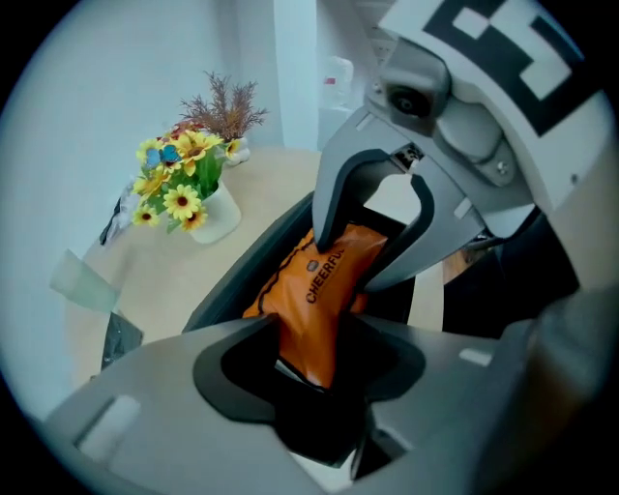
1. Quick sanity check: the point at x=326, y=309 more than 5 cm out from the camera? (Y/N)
Y
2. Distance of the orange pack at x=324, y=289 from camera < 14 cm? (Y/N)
Y
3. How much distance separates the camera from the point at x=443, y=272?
20.0 cm
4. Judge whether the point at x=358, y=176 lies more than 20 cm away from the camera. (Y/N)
N
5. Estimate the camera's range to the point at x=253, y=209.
28.4 cm
